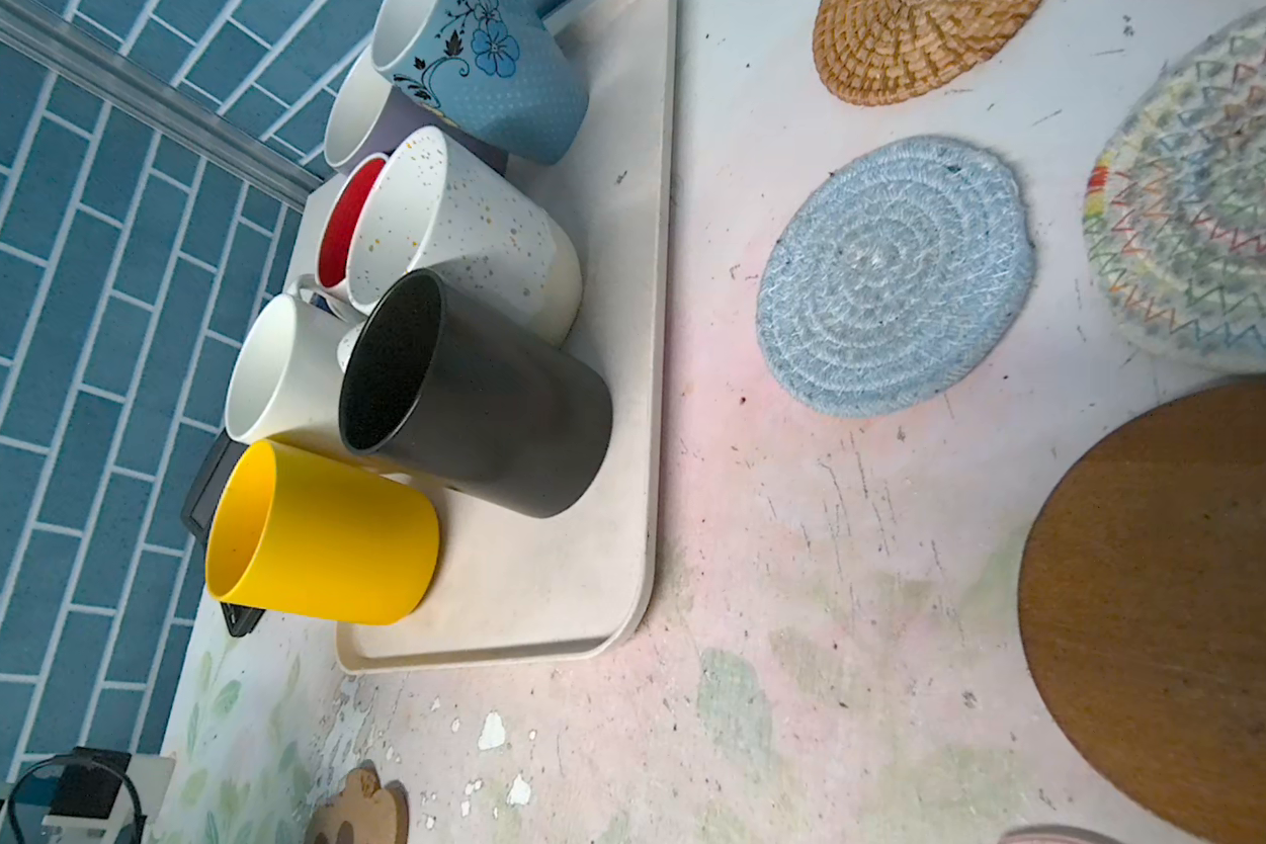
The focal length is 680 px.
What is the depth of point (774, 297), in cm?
29.1
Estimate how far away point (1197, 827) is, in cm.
16.5
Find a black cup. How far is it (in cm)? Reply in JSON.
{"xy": [471, 405], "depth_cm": 27.9}
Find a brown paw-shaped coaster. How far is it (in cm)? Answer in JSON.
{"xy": [355, 835], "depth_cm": 39.5}
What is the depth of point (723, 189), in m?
0.34
